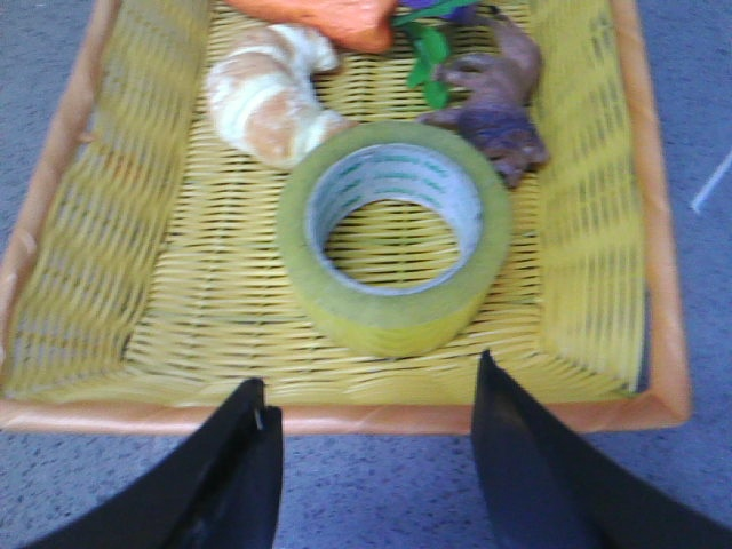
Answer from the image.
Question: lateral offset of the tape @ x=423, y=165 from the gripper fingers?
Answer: The sideways correction needed to align the end effector with the tape is 3 cm to the right.

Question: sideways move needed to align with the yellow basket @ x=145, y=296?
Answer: The arm's lateral step to align the jaws with the yellow basket is 12 cm to the left.

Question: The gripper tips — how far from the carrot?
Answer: The gap between the jaw tips and the carrot is about 30 cm.

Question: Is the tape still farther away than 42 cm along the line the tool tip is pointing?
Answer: no

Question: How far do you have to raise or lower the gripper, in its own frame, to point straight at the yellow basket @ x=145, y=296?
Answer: In the end effector's frame, the vertical correction needed to align with the yellow basket @ x=145, y=296 is 5 cm down.

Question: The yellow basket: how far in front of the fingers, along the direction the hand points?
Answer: The fingertips would come level with the yellow basket after a forward move of 18 cm.

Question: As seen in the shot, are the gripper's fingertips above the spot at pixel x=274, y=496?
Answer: Yes.

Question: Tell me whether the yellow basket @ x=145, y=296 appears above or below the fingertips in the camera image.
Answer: In the camera image, the yellow basket @ x=145, y=296 is above the fingertips.

